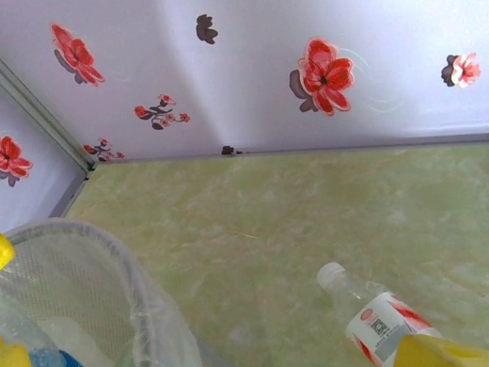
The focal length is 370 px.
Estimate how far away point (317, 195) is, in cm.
52.8
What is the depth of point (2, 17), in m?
0.627
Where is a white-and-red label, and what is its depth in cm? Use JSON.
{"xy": [376, 330], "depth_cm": 33.0}
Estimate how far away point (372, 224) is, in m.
0.461
